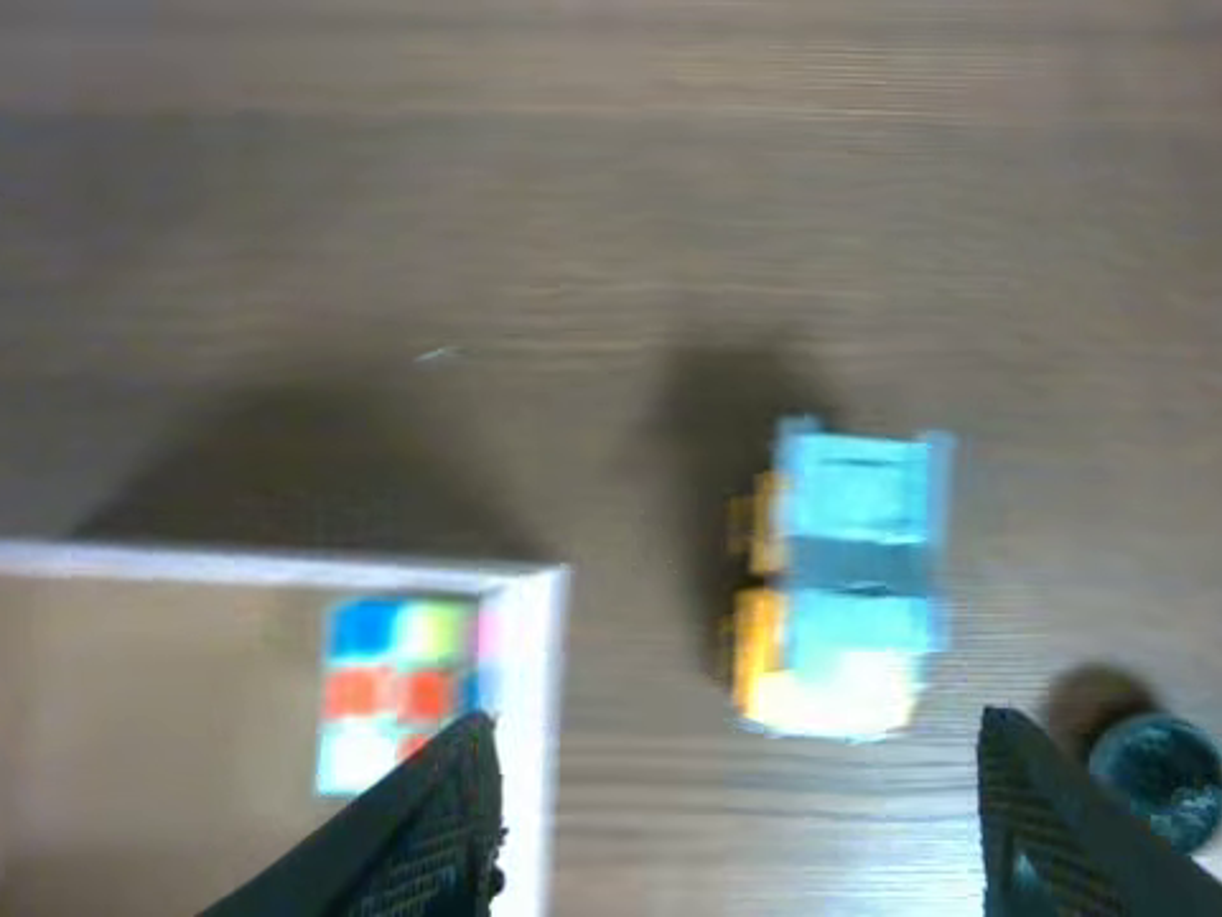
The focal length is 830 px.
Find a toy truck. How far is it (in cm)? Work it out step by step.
Location: (833, 627)
Edges: (828, 736), (847, 436)
Span in the image = sqrt((847 - 828)^2 + (736 - 436)^2) = 301 px
Real span: about 9.7 cm
Depth = focal length * real span / span in the image = 830 * 9.7 / 301 = 26.7 cm
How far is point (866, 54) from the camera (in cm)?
33.8
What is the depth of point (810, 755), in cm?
30.8
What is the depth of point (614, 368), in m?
0.32
